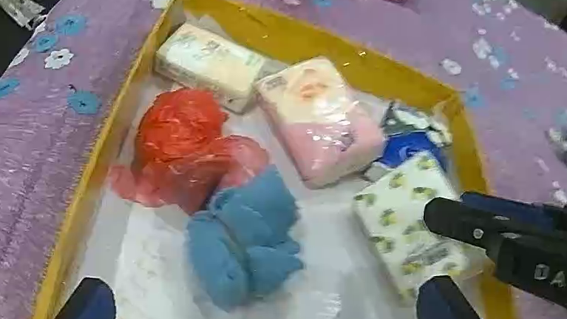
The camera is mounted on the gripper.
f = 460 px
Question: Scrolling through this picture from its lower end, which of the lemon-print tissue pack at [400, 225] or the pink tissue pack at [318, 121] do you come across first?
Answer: the lemon-print tissue pack

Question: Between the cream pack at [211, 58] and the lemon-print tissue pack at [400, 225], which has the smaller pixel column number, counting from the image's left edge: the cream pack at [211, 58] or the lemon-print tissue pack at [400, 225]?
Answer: the cream pack

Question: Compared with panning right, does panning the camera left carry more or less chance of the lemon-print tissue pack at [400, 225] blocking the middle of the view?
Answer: less

